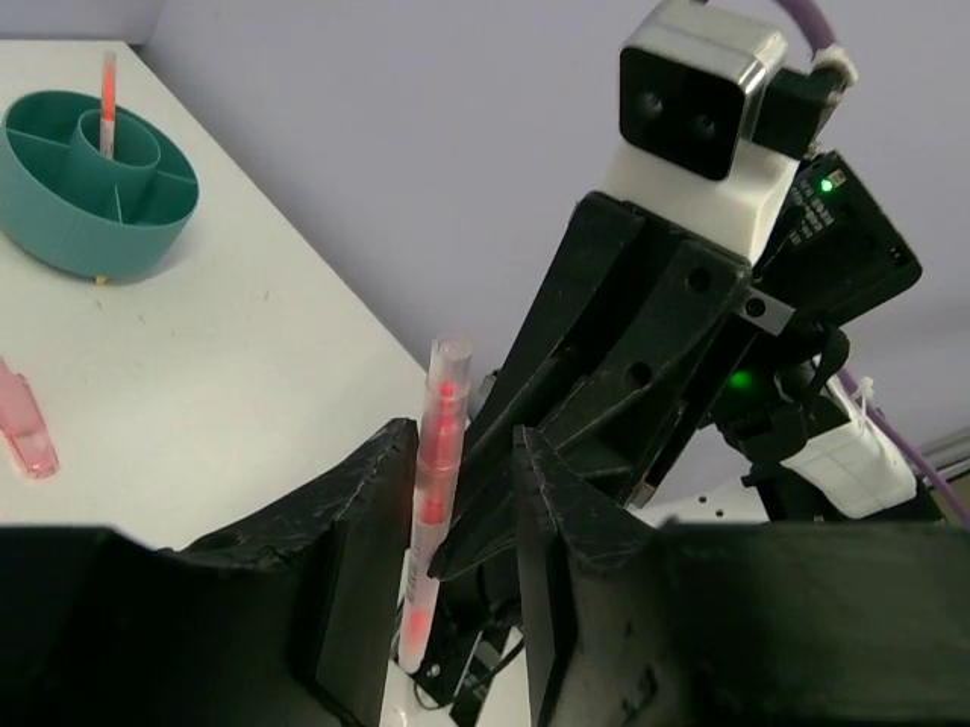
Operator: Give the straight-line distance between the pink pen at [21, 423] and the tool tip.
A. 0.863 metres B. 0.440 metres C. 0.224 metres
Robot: B
